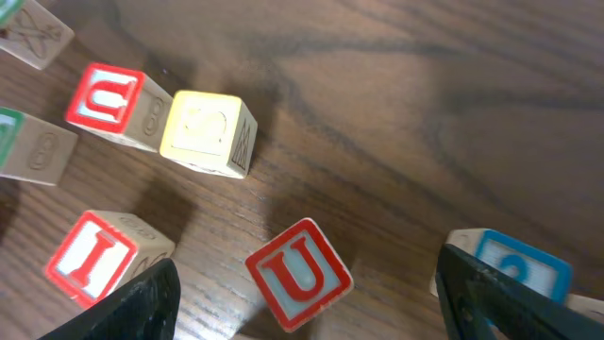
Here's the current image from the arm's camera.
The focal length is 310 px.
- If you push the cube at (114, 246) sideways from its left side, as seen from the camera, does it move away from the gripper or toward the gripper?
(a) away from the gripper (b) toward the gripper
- (b) toward the gripper
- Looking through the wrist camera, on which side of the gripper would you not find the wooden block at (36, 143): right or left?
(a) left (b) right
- (b) right
